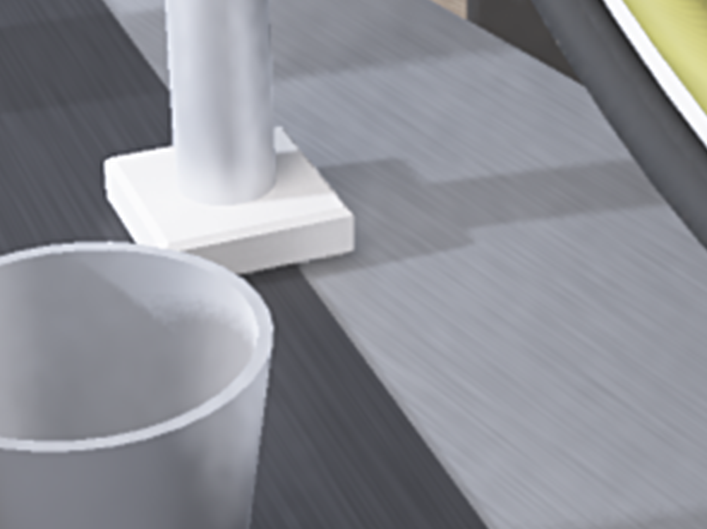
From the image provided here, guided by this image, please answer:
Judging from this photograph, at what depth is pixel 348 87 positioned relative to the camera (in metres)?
0.746

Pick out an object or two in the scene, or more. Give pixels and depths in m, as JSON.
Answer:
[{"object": "cup", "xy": [94, 527], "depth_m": 0.446}]

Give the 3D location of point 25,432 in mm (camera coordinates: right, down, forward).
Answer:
(-69, 35, 506)

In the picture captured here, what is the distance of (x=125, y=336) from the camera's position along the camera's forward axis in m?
0.503

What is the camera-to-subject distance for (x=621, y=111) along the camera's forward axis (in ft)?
1.287

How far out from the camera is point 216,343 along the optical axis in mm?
491

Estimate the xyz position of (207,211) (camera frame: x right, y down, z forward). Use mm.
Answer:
(-40, -14, 646)

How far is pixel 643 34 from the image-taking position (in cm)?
38.3

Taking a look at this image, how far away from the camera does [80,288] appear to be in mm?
499

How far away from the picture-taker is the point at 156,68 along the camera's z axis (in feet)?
2.494

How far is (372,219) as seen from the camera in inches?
26.51
